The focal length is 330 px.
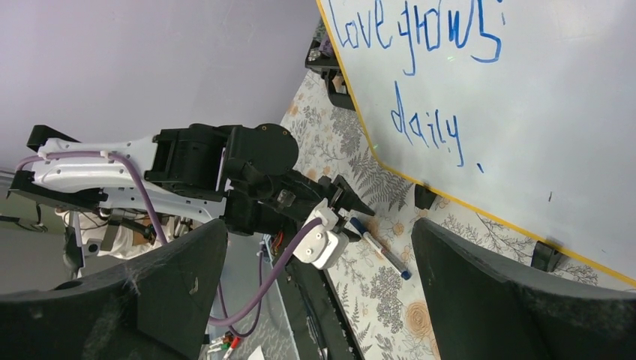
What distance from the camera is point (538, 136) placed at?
22.3cm

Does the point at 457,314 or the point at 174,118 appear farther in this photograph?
the point at 174,118

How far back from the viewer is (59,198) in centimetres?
44.0

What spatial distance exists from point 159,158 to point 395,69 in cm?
27.0

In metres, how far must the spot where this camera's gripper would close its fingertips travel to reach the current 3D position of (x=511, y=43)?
0.169

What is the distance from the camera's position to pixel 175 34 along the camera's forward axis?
692mm

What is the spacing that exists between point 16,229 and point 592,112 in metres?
1.247

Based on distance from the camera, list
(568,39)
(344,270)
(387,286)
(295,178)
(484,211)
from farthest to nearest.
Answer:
(344,270)
(387,286)
(295,178)
(484,211)
(568,39)

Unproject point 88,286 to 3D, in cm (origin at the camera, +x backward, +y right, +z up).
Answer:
(-6.8, -4.9, -2.2)

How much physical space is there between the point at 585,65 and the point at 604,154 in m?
0.057

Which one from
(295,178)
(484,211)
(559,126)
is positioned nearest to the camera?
(559,126)

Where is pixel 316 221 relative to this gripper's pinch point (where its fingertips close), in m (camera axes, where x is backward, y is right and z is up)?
(-0.180, -0.003, -0.020)

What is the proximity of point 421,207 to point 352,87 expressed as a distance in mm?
170

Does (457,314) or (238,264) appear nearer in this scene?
(457,314)

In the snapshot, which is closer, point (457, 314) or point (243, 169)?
point (457, 314)

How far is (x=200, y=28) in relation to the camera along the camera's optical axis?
0.702m

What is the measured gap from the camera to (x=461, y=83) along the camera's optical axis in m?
0.253

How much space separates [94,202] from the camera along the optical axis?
482mm

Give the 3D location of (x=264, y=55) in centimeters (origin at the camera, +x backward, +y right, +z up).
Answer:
(-78.1, -13.7, 30.9)

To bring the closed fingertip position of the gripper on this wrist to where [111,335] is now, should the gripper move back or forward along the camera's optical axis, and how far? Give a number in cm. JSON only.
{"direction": "back", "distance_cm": 8.2}

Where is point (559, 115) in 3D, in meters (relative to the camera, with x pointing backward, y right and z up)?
(-0.202, 0.150, 0.043)

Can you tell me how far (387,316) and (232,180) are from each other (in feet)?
0.868

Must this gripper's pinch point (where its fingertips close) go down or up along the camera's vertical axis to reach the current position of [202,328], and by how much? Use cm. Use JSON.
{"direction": "down", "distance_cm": 3.5}

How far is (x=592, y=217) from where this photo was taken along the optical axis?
223mm

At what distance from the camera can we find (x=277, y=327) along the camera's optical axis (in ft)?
2.067

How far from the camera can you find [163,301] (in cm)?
8.9

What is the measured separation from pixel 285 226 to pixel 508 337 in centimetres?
62.2
